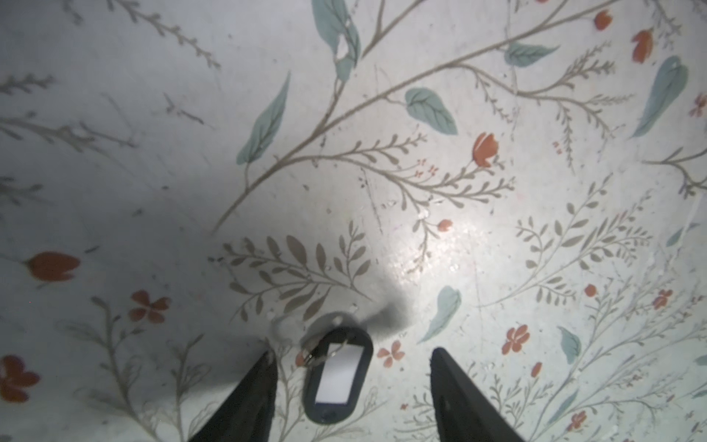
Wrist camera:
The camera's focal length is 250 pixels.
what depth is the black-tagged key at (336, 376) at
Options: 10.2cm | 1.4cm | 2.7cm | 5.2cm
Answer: 10.2cm
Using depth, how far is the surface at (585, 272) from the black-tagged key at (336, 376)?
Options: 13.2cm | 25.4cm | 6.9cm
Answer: 13.2cm
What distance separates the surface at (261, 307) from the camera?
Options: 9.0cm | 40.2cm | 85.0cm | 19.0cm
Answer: 9.0cm
